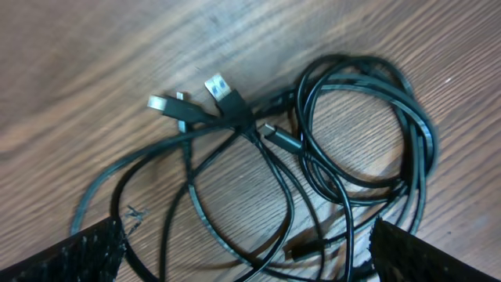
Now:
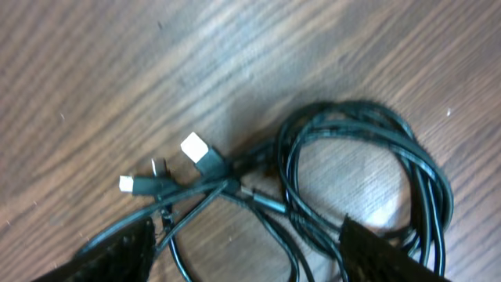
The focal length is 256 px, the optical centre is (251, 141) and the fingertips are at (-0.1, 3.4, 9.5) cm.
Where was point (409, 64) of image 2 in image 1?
[422, 31]
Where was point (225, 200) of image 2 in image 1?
[241, 139]
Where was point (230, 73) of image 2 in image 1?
[262, 17]
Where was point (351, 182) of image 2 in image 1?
[355, 134]
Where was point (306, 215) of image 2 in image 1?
[317, 154]
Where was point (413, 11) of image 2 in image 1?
out of view
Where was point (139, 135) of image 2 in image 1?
[167, 67]
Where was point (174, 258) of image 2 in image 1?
[188, 188]
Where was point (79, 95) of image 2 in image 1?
[111, 21]
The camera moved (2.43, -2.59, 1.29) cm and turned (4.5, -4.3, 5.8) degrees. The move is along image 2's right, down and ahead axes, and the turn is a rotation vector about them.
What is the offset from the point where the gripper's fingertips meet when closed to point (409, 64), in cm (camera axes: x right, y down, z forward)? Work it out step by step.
Same point in image 1: (422, 31)
Lens distortion: small
Corrected for the turn = (422, 31) rotated by (-4.5, 4.3, -5.8) degrees = (433, 31)
Disparity in y = 31 − 64 = -33 px
Pixels from centre = 31 − 141 = -110 px
Depth = (focal length × move down − pixels from centre × move ahead) ÷ disparity = (256 × (-2.59) − (-110) × 1.29) ÷ (-33) = (-663.04 − (-141.9)) ÷ (-33) = -521.14 ÷ (-33) = 15.8 cm
Right of the camera ≈ 9.9 cm
Down from the camera ≈ -4.8 cm
From the fingertips = (right, down, depth) − fingertips = (9.9, -4.8, 15.8) − (-0.1, 3.4, 9.5) = (10.0, -8.2, 6.3) cm
Between the fingers? no
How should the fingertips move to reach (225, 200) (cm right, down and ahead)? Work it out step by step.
Same point in image 1: (241, 139)
Lens distortion: small
Corrected for the turn = (241, 139) rotated by (-4.5, 4.3, -5.8) degrees = (261, 159)
Disparity in y = 159 − 200 = -41 px
Pixels from centre = 159 − 141 = 18 px
Depth = (focal length × move down − pixels from centre × move ahead) ÷ disparity = (256 × (-2.59) − 18 × 1.29) ÷ (-41) = (-663.04 − 23.22) ÷ (-41) = -686.26 ÷ (-41) = 16.7 cm
Right of the camera = (x − centre x) × depth ÷ focal length = (225 − 251) × 16.7 ÷ 256 = -1.7 cm
Down from the camera = (y − centre y) × depth ÷ focal length = (200 − 141) × 16.7 ÷ 256 = 3.8 cm
From the fingertips = (right, down, depth) − fingertips = (-1.7, 3.8, 16.7) − (-0.1, 3.4, 9.5) = (-1.6, 0.4, 7.2) cm
Between the fingers? no
